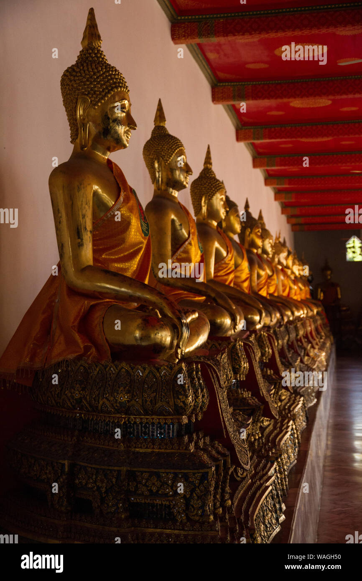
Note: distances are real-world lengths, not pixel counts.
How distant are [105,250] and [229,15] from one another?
10.6 ft

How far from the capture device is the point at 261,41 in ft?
17.7

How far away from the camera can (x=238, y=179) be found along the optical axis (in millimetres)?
8039

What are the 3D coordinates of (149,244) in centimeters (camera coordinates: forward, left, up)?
(247, 13, 18)

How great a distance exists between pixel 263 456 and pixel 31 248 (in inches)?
54.4

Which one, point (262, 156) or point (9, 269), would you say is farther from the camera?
point (262, 156)

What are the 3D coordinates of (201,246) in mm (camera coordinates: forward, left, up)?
(3650, -120, 260)

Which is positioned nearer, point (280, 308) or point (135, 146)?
point (135, 146)

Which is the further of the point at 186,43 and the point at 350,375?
the point at 350,375

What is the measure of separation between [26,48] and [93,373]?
148 centimetres

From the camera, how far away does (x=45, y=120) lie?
2.83 metres

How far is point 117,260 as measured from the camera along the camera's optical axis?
2.35m

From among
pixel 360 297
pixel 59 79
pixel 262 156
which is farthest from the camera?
pixel 360 297

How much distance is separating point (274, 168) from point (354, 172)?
1.54 m

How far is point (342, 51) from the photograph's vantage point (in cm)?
566

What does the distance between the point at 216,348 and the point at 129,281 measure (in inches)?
38.8

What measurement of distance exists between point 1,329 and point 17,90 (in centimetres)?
100

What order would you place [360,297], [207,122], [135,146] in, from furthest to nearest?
1. [360,297]
2. [207,122]
3. [135,146]

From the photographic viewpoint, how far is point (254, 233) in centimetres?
534

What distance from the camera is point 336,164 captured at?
9.72 meters

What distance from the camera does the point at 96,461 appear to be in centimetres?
194

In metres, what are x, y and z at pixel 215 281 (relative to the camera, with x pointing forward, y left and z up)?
(3.73, -0.21, 0.05)

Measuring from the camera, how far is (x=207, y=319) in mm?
2689
